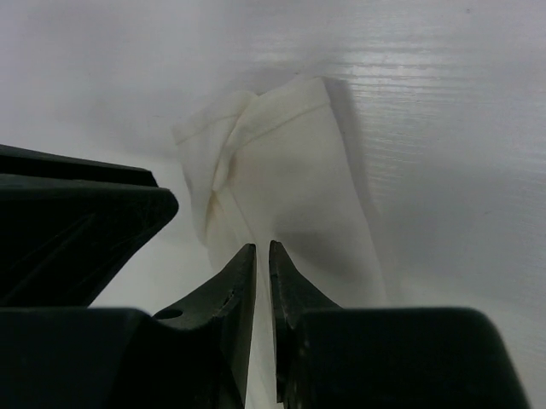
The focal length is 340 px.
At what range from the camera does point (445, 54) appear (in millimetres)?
121

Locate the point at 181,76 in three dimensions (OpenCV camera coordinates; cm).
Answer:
(-5.2, -7.3, 18.6)

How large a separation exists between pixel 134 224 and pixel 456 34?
13.9cm

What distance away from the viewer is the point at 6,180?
10.1cm

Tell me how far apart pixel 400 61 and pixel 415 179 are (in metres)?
0.047

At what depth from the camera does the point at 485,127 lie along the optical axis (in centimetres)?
12.2

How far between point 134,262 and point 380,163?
0.687 ft

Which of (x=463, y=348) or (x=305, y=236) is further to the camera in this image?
(x=305, y=236)

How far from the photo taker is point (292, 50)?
0.150 meters

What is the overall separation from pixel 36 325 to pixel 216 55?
16.4 centimetres

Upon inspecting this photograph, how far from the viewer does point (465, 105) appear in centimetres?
12.3

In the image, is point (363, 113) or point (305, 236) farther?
point (305, 236)

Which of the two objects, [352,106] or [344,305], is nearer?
[344,305]

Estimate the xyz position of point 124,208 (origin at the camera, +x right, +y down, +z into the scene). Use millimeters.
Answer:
(-58, 1, 129)

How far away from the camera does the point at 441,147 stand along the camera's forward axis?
13.1 cm

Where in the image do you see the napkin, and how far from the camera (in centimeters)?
[290,187], 16.7 centimeters

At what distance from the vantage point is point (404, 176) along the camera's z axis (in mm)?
142

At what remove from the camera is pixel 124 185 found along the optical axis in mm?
131
